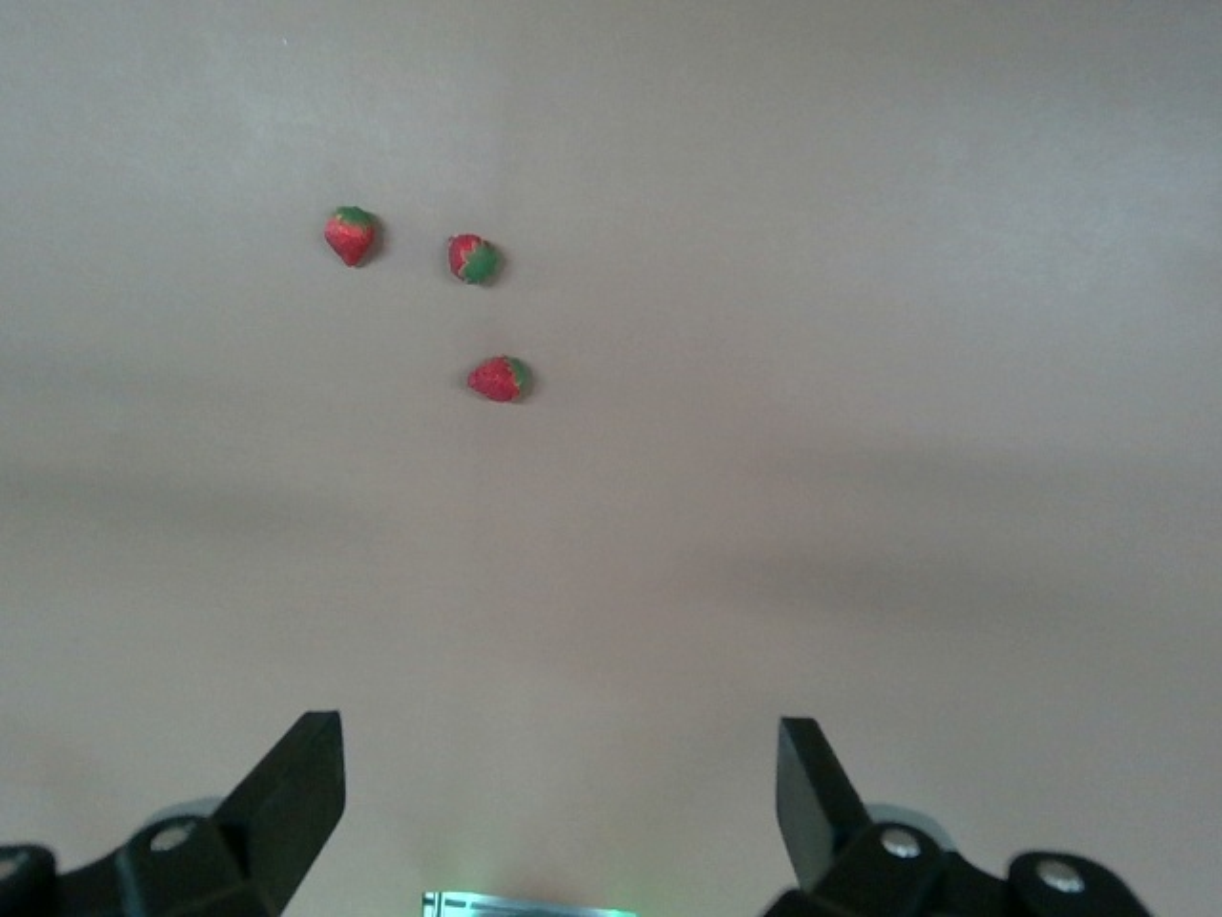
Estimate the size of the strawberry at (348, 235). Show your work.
True size ≈ 3.4 cm
Opposite edges: (338, 253), (363, 210)
Size in pixels = √((363 − 338)² + (253 − 210)²) = 50 px
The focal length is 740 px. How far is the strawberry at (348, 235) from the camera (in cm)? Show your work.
Depth = focal length × true size ÷ size in pixels = 740 × 3.4 ÷ 50 = 50.3 cm
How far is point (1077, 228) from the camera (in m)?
0.51
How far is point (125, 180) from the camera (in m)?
0.51
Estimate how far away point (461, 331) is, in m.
0.53
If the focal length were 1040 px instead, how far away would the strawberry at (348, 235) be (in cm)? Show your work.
Depth = focal length × true size ÷ size in pixels = 1040 × 3.4 ÷ 50 = 70.7 cm
